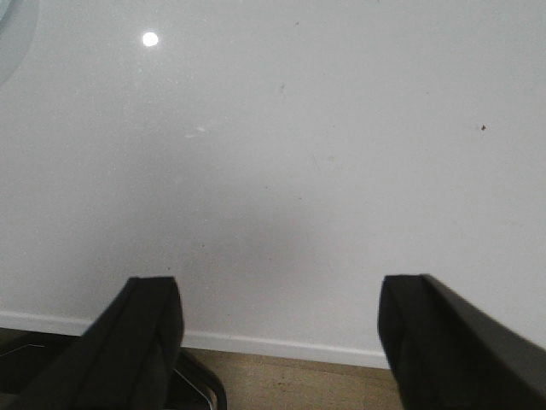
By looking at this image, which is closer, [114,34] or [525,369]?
[525,369]

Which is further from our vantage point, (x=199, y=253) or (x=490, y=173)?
(x=490, y=173)

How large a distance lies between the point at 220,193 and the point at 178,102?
7.2cm

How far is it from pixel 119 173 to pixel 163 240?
54mm

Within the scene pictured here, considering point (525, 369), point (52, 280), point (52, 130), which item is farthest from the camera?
point (52, 130)

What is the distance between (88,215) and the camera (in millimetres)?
273

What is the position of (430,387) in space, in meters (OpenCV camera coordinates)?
(0.030, 0.036, 0.079)

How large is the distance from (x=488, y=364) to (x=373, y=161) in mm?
233

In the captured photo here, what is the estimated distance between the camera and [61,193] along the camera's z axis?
0.903 feet

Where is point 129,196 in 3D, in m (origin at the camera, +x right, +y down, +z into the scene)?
(-0.093, 0.001, 0.278)

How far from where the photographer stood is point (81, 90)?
0.292 metres

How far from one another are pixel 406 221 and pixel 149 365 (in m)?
0.238

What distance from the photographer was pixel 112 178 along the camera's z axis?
11.02 inches

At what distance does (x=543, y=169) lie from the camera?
306mm

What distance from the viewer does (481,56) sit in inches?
12.74

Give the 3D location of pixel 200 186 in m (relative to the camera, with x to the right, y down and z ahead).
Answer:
(-0.047, -0.006, 0.283)

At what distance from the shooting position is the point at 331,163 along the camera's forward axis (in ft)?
0.966

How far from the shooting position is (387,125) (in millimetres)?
305

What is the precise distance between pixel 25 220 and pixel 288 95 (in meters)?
0.194

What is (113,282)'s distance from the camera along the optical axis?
26.6 cm

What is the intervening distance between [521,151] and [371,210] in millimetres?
122

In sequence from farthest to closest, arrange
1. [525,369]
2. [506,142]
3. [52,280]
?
[506,142], [52,280], [525,369]

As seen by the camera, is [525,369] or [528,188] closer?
[525,369]
